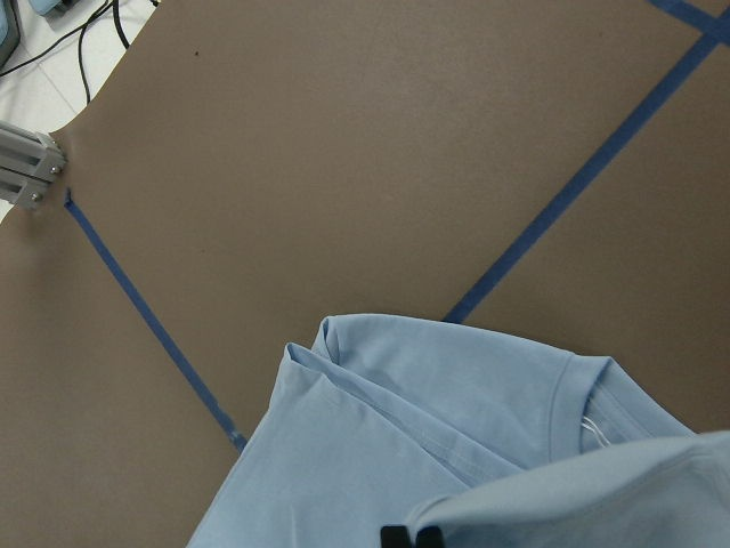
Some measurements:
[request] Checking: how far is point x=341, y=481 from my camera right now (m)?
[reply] 0.345 metres
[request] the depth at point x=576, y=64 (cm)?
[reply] 32.4 centimetres
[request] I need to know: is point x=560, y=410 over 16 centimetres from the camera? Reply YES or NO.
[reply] YES
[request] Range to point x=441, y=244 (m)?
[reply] 0.341 metres
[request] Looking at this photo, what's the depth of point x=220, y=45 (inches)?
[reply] 17.7 inches
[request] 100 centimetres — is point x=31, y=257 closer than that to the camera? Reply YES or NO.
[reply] YES
